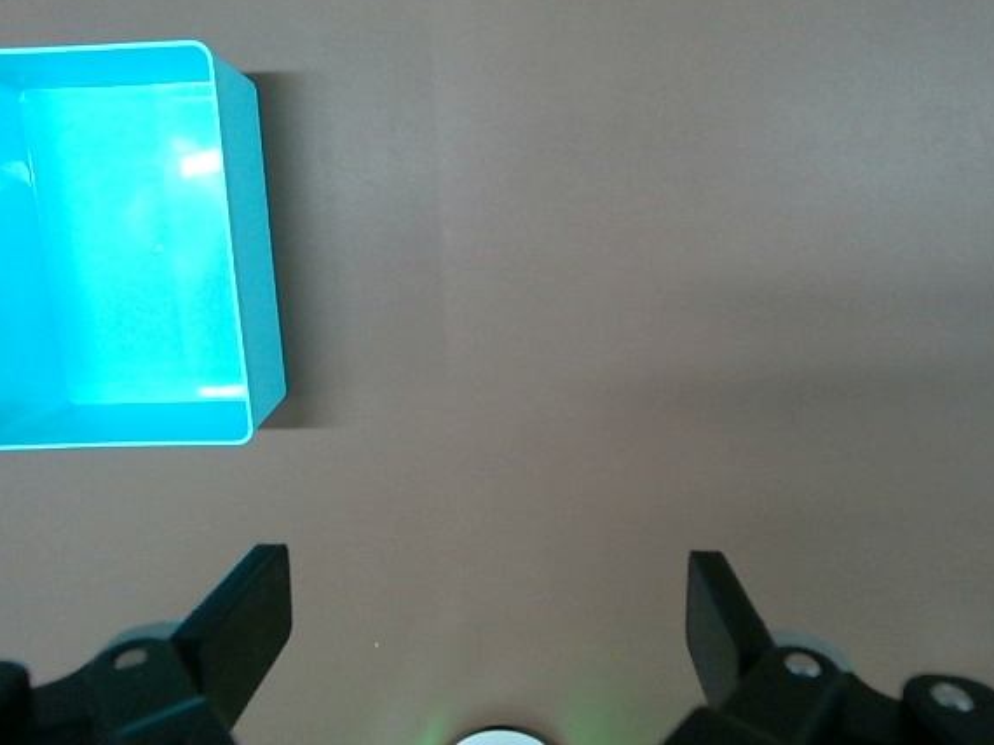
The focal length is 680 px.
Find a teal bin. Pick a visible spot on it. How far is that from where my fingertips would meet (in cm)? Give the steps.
Where the fingertips would meet: at (489, 589), depth ≈ 16.4 cm
Teal bin: at (126, 313), depth ≈ 64.8 cm
Ahead = object depth - fingertip depth = 64.8 - 16.4 = 48.4 cm
Right of the fingertips ≈ -38.2 cm
Down from the fingertips ≈ -8.2 cm
Distance = √(ahead² + right² + down²) = √(48.4² + (-38.2)² + (-8.2)²) = 62.2 cm
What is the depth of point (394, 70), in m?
0.601
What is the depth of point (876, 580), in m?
0.681
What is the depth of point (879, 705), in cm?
10.2
